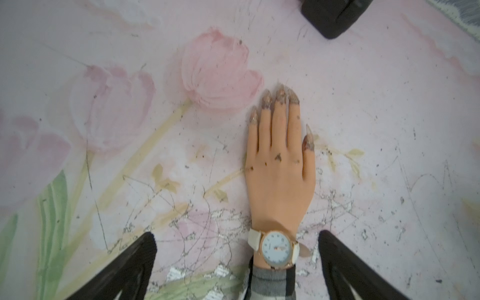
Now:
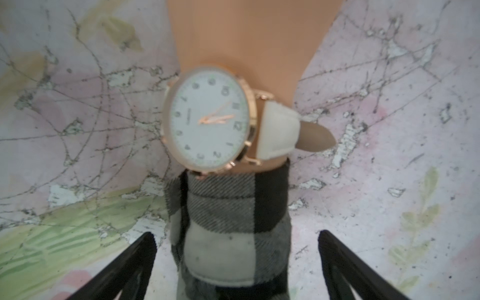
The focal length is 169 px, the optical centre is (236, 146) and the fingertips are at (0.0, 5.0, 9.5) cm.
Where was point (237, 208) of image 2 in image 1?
[279, 285]
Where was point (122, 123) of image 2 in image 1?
[213, 235]
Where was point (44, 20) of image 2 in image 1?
[192, 190]
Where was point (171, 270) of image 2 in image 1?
out of view
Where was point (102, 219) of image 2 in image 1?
[190, 290]
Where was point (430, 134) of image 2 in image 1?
[359, 245]
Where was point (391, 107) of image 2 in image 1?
[337, 230]
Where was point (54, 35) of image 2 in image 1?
[194, 195]
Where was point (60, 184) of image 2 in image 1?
[175, 266]
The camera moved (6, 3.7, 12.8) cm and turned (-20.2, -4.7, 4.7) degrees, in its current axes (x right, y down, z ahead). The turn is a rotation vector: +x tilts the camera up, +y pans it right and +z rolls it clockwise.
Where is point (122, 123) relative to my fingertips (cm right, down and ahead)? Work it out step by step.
Match in image 1: (213, 235)
Lens distortion: small
Without the rotation = (213, 235) rotated by (20.2, 4.7, -4.7) degrees = (233, 169)
Parallax in x = 233 − 122 = 111 px
Pixels from centre = 233 − 236 = -3 px
Depth = (focal length × move right − pixels from centre × move ahead) ÷ parallax = (169 × 6 − (-3) × 12.8) ÷ 111 = (1014 − (-38.4)) ÷ 111 = 1052.4 ÷ 111 = 9.5 cm
Right of the camera = (x − centre x) × depth ÷ focal length = (122 − 236) × 9.5 ÷ 169 = -6.4 cm
Down from the camera = (y − centre y) × depth ÷ focal length = (123 − 146) × 9.5 ÷ 169 = -1.3 cm
Offset = (right, down, depth) − fingertips = (-6.4, -1.3, 9.5) − (0.0, 5.0, 9.5) = (-6.4, -6.3, 0.0) cm
Between the fingers? no
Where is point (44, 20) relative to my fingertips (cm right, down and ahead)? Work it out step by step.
Match in image 1: (192, 190)
Lens distortion: small
Without the rotation = (192, 190) rotated by (20.2, 4.7, -4.7) degrees = (209, 132)
Parallax in x = 209 − 44 = 165 px
Pixels from centre = 209 − 236 = -27 px
Depth = (focal length × move right − pixels from centre × move ahead) ÷ parallax = (169 × 6 − (-27) × 12.8) ÷ 165 = (1014 − (-345.6)) ÷ 165 = 1359.6 ÷ 165 = 8.2 cm
Right of the camera ≈ -9.5 cm
Down from the camera ≈ -5.8 cm
Offset = (right, down, depth) − fingertips = (-9.5, -5.8, 8.2) − (0.0, 5.0, 9.5) = (-9.5, -10.8, -1.3) cm
Between the fingers? no
